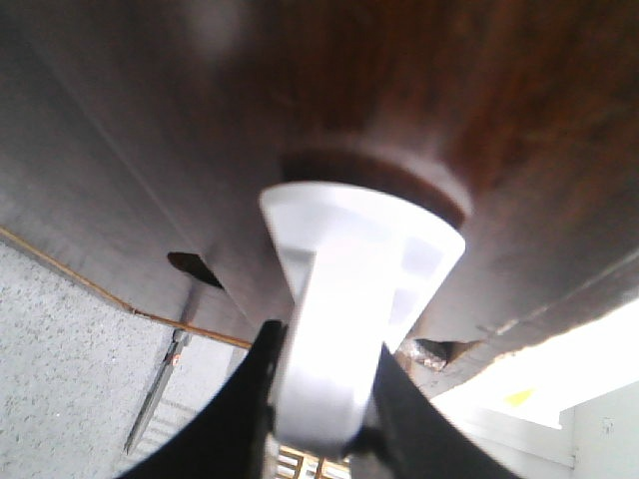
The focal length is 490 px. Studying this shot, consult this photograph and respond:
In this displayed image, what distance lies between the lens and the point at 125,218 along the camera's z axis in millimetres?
128

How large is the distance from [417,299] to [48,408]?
0.838ft

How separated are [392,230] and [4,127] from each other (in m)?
0.08

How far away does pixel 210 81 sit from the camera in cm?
6.5

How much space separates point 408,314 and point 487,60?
6.2 cm

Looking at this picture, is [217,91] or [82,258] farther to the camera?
[82,258]

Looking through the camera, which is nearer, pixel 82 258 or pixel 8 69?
pixel 8 69

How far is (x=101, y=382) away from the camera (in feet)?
1.04

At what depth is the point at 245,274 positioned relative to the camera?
14.2 centimetres

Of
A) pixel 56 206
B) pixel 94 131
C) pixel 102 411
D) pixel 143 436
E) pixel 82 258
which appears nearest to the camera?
pixel 94 131

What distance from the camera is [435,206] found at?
7.8 centimetres

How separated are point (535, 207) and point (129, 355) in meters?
0.33

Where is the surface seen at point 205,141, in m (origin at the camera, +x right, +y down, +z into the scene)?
(-0.019, -0.012, 0.079)

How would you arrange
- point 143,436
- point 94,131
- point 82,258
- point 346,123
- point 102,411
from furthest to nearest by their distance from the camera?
point 143,436 > point 102,411 > point 82,258 > point 94,131 > point 346,123

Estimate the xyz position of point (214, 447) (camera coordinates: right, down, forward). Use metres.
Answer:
(-0.014, 0.030, 0.065)

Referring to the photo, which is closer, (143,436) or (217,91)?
(217,91)

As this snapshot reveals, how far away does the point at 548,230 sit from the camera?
0.254 ft

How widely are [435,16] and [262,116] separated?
0.03 m

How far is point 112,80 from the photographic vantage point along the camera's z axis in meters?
0.07

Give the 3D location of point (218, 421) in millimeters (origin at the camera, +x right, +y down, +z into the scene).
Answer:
(-15, 29, 70)

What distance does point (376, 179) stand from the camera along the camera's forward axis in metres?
0.08

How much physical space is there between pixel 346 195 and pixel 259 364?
0.118 feet

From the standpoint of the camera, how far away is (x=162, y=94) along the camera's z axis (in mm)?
71
